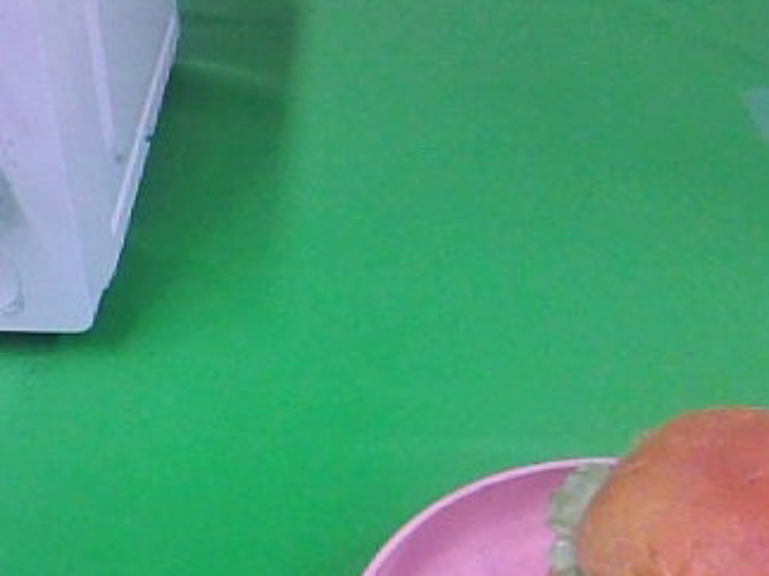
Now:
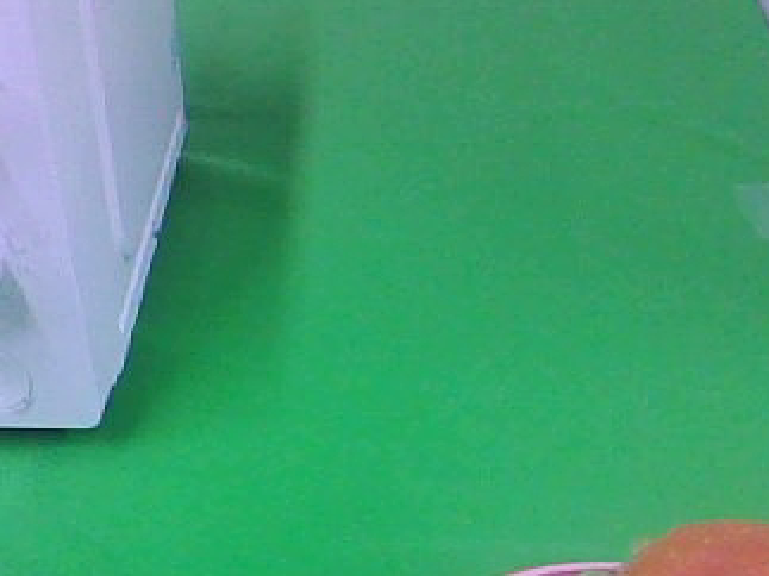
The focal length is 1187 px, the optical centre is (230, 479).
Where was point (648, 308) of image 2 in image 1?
[651, 211]
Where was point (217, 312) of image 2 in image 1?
[211, 218]
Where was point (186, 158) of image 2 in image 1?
[181, 63]
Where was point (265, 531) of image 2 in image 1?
[260, 434]
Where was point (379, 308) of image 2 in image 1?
[377, 212]
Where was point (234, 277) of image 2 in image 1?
[228, 182]
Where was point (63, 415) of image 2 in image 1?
[54, 318]
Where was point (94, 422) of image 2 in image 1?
[86, 325]
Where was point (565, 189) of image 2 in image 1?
[567, 92]
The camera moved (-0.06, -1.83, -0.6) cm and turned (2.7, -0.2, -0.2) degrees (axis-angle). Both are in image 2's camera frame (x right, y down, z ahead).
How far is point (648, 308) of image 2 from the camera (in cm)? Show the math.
In image 1: (651, 211)
Lens distortion: small
Corrected for the turn = (651, 211) rotated by (-2.7, 0.2, 0.2) degrees = (653, 270)
Disparity in y = 270 − 308 = -38 px
Pixels from centre = 270 − 479 = -209 px
Depth = (focal length × move down − pixels from centre × move ahead) / disparity = (1187 × (-1.83) − (-209) × (-0.6)) / (-38) = (-2172.21 − 125.4) / (-38) = -2297.61 / (-38) = 60.5 cm
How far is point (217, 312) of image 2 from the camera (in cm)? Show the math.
In image 1: (211, 218)
Lens distortion: small
Corrected for the turn = (211, 218) rotated by (-2.7, 0.2, 0.2) degrees = (216, 276)
Disparity in y = 276 − 312 = -36 px
Pixels from centre = 276 − 479 = -203 px
Depth = (focal length × move down − pixels from centre × move ahead) / disparity = (1187 × (-1.83) − (-203) × (-0.6)) / (-36) = (-2172.21 − 121.8) / (-36) = -2294.01 / (-36) = 63.7 cm
